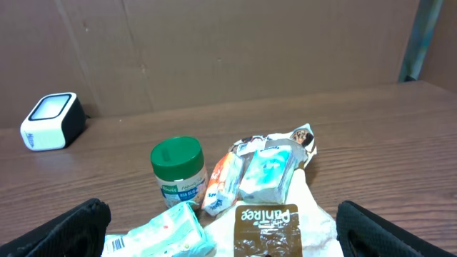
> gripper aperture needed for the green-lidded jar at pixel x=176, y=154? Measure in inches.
That'd be about 2.4 inches.
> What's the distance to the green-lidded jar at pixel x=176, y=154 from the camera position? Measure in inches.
Estimated at 11.3 inches.
